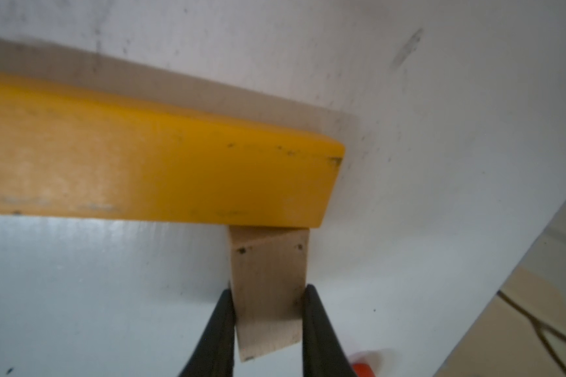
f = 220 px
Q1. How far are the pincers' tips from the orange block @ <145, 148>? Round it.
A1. 3 in

